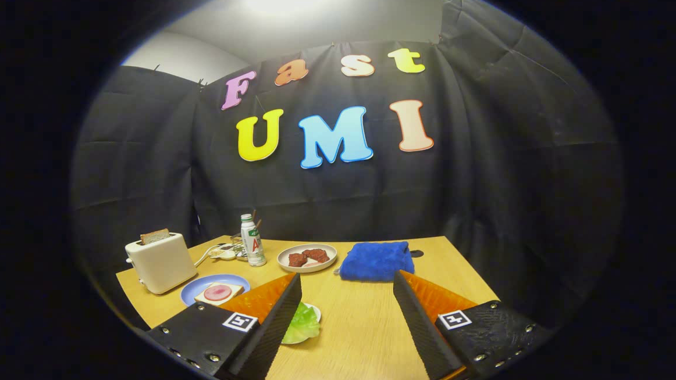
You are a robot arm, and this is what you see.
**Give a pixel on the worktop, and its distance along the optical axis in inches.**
(364, 326), 10 inches

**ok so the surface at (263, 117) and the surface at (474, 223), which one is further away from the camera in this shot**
That's the surface at (263, 117).

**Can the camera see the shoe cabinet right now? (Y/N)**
N

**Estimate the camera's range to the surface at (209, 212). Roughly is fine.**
I'd say 39 inches.

